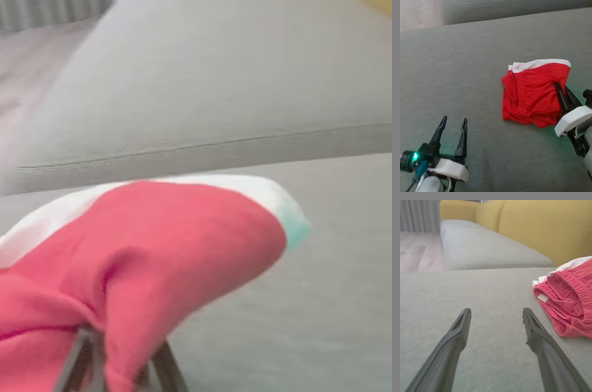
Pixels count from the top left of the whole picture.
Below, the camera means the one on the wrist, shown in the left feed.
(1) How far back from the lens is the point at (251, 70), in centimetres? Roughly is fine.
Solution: 60 centimetres
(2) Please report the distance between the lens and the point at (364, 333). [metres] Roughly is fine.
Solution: 0.20 metres
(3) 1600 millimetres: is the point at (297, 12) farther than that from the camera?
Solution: No
